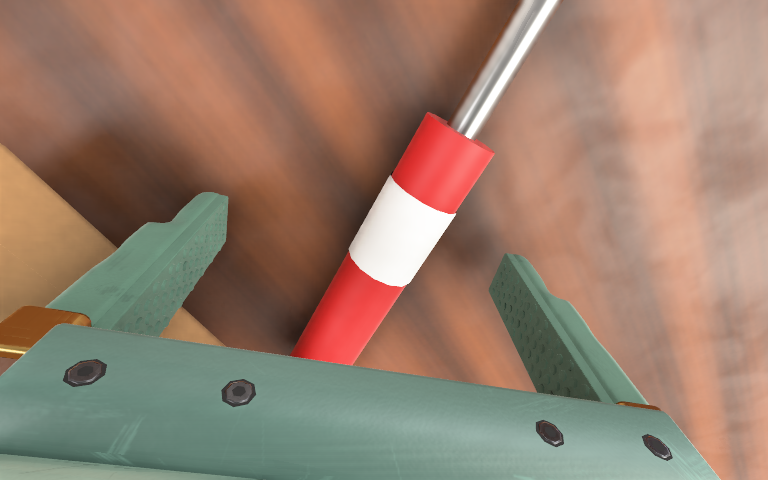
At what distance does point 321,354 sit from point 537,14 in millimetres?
146

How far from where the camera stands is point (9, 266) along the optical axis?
0.325ft

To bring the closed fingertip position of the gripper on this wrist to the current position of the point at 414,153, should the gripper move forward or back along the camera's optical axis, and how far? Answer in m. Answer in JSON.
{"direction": "back", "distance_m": 0.025}

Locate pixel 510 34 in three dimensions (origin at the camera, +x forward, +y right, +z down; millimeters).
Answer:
(115, 39, -63)

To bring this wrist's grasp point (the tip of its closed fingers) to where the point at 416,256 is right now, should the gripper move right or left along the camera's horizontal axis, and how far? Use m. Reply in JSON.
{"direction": "right", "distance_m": 0.018}

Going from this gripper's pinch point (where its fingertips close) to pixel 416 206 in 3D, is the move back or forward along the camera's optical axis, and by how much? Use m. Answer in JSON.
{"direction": "back", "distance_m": 0.023}

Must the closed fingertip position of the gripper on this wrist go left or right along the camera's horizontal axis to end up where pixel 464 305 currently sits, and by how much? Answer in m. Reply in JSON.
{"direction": "right", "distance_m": 0.046}

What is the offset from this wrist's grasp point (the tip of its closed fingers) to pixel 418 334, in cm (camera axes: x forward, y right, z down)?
(4.1, 2.4, 4.6)

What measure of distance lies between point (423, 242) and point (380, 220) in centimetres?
1.8

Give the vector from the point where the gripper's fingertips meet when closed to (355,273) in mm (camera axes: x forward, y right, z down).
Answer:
(-7, -5, 10)

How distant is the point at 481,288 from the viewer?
181mm

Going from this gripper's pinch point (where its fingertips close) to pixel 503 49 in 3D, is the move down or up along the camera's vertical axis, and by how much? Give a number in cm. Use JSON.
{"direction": "up", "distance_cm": 6.2}

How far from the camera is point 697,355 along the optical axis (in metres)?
0.21

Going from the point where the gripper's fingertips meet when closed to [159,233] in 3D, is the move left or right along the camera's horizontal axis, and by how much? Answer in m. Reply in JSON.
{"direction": "left", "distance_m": 0.058}

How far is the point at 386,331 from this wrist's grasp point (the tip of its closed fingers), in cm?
5.9

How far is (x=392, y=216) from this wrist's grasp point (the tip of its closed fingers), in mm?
24

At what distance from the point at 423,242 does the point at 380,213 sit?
0.02m

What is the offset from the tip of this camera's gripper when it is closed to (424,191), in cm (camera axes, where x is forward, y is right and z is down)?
(-2.5, 2.0, -1.9)

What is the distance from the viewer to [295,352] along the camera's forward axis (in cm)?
17.2

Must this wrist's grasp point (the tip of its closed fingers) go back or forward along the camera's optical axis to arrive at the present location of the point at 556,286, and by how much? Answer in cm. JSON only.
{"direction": "forward", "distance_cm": 3.0}
